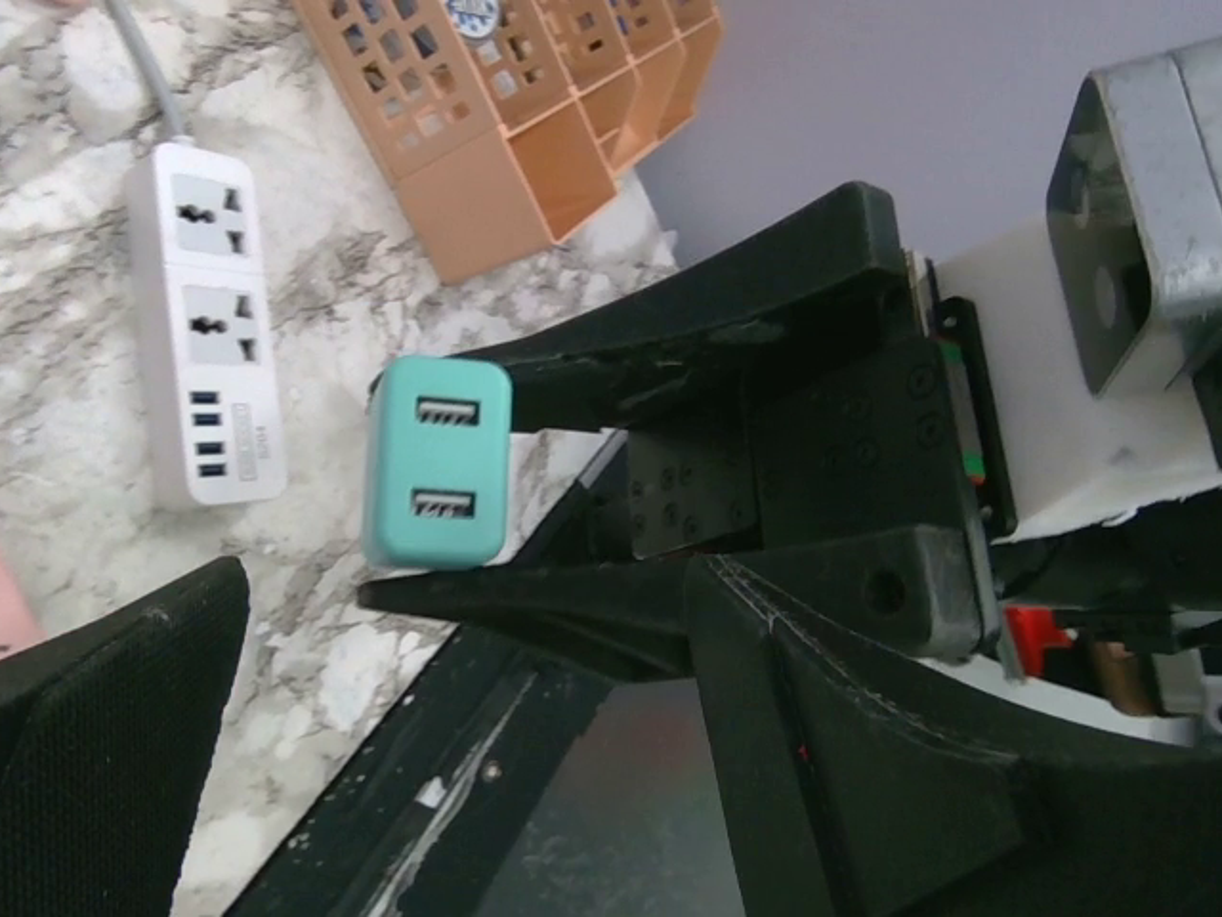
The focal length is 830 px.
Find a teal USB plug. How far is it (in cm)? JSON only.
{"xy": [440, 409], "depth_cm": 16.0}
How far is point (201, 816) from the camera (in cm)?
36.1
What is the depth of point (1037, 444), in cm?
15.0
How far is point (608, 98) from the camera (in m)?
0.545
